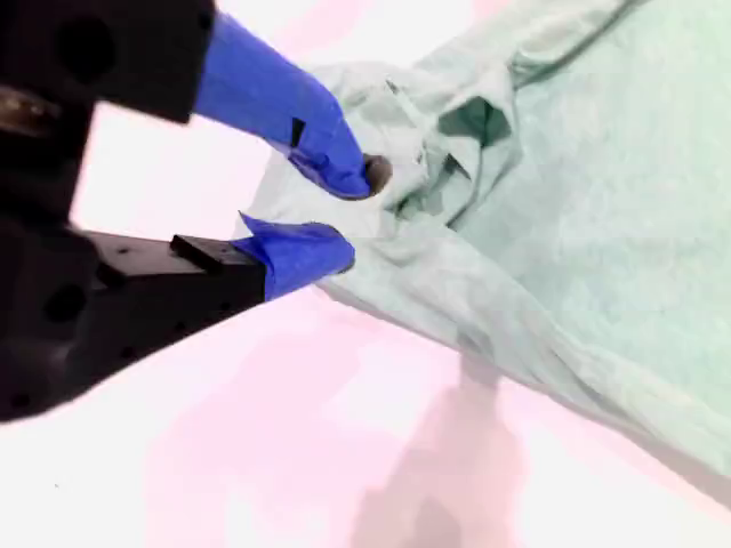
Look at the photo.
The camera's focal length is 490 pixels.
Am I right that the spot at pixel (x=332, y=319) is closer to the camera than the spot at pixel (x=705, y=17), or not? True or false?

false

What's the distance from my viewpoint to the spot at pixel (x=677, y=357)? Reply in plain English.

It's roughly 124 mm from the lens.

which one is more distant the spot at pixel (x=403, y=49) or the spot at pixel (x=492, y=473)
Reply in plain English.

I'd go with the spot at pixel (x=403, y=49).

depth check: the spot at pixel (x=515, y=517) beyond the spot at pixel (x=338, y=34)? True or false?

false

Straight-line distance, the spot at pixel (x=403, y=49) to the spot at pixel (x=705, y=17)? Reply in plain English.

It comes to 106 mm.

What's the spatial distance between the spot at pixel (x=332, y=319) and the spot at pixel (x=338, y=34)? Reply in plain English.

About 144 mm.

